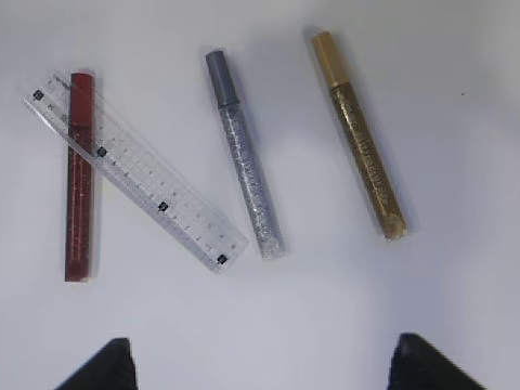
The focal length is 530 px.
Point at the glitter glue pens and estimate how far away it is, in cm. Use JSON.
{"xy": [244, 152], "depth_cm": 32.2}
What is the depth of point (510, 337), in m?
0.329
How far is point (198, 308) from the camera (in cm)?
34.5
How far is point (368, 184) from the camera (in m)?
0.319
